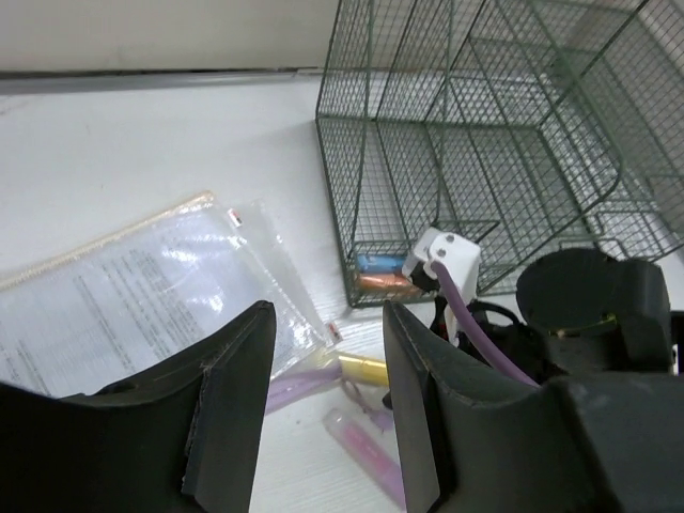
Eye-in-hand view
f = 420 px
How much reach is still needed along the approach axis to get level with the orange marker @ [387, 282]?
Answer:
The gripper's remaining advance to be level with the orange marker @ [387, 282] is 21.0 centimeters.
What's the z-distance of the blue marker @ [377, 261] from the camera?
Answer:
The distance from the camera to the blue marker @ [377, 261] comes out to 49.5 centimeters.
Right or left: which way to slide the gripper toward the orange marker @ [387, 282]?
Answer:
Measured against the claw, the orange marker @ [387, 282] lies right.
